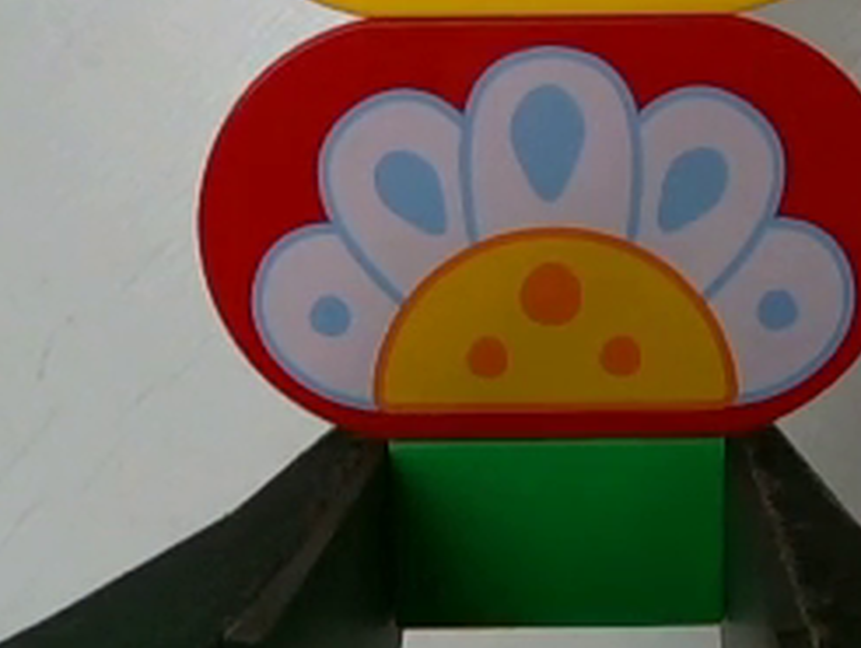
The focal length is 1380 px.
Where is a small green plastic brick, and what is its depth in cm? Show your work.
Pixel: (519, 530)
Edge pixels: (558, 443), (558, 625)
Apparent size = 625 - 443 = 182 px
True size ≈ 1.8 cm
Depth = focal length · true size / apparent size = 1380 · 1.8 / 182 = 13.6 cm
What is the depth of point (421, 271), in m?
0.123
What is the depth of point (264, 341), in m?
0.124
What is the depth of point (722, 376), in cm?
12.6
